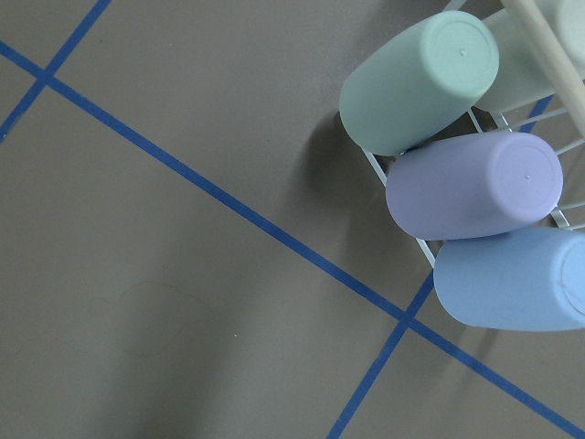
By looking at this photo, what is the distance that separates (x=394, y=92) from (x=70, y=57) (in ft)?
0.987

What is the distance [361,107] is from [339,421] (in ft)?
0.900

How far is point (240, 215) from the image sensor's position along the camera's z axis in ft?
1.269

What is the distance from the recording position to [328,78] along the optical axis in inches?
15.75

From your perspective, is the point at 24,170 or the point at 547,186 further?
the point at 24,170

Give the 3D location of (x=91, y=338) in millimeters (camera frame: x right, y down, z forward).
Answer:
(-177, 107, 372)

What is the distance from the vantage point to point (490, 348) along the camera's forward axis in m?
0.393

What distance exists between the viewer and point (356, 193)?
395 mm

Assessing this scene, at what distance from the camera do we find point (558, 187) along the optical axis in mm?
248

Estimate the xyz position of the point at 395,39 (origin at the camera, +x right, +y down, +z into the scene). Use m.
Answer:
(0.065, -0.114, 0.269)

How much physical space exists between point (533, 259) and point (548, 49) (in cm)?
12.0

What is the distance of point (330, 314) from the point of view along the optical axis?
386mm

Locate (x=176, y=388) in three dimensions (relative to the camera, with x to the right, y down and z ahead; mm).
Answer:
(-103, 151, 374)

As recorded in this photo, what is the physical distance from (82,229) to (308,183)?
20.8cm

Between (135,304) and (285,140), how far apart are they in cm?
20.1

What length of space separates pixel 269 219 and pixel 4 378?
270 millimetres

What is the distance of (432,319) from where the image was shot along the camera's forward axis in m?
0.392

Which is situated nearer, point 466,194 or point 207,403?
point 466,194

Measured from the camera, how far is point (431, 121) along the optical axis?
0.895ft

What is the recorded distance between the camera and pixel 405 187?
30.7cm
